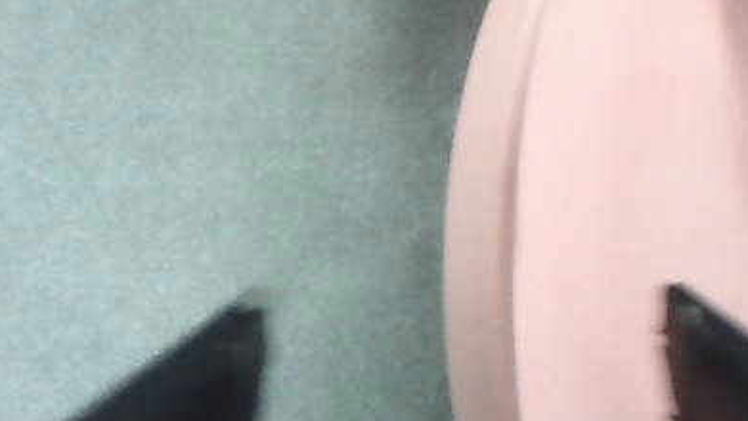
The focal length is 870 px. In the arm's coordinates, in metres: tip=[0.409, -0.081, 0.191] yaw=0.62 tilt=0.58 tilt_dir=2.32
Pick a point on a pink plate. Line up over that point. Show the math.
Pink plate: pixel (678, 110)
Going straight down, the gripper lands at: (472, 315)
Gap right in the image ~ 0.046 m
Gap up in the image ~ 0.049 m
Image right, in the arm's axes = (cos(yaw), sin(yaw)) = (cos(0.62), sin(0.62)) = (0.814, 0.581)
Image up, in the arm's axes = (-sin(yaw), cos(yaw)) = (-0.581, 0.814)
Move = gap right * image right + gap up * image up = 0.046 * (0.814, 0.581) + 0.049 * (-0.581, 0.814) = (0.009, 0.067) m
New position = tip + move = (0.409, -0.081) + (0.009, 0.067) = (0.418, -0.014) m
Length of the move = sqrt(0.009**2 + 0.067**2) = 0.068 m
Lined up before the move (within 0.02 m)? 0.068 >= 0.02, so no
